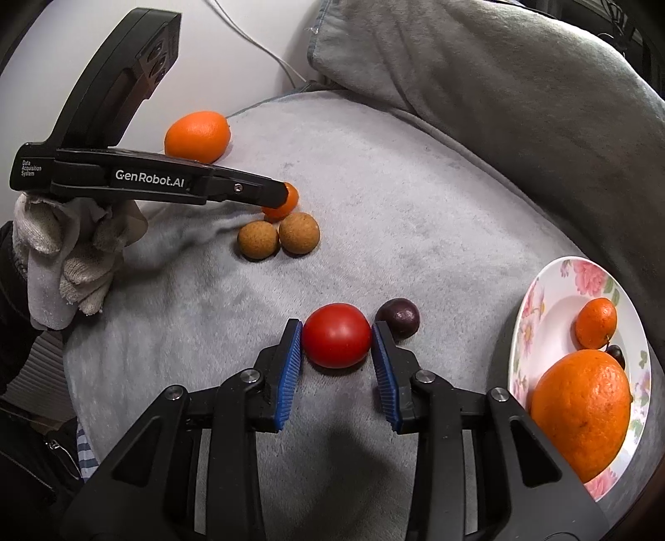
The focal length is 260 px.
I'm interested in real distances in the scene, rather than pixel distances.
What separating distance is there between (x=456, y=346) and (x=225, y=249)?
159 mm

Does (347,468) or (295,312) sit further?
(295,312)

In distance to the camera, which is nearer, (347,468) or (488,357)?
(347,468)

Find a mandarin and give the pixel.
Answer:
(597,322)

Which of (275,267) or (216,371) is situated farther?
(275,267)

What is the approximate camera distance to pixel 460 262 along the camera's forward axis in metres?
0.16

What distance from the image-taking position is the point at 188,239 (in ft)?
0.57

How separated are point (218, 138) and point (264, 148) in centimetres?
5.2

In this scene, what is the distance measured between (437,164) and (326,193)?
118mm

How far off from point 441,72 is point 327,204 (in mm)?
204

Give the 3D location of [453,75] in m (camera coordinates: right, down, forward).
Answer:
(0.126, -0.196, 0.194)

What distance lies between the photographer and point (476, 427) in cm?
6.1

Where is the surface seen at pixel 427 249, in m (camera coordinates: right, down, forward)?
(0.064, -0.009, 0.167)

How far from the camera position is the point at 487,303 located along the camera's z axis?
14.1 cm

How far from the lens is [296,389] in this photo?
0.380 feet

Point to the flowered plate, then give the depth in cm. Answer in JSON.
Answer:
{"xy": [540, 299], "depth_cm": 11.4}

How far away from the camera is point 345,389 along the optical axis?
116 millimetres

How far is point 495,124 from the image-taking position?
0.19 m

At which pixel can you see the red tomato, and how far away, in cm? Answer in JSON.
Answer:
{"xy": [336, 341], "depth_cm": 10.5}

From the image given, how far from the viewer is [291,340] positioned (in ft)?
0.33
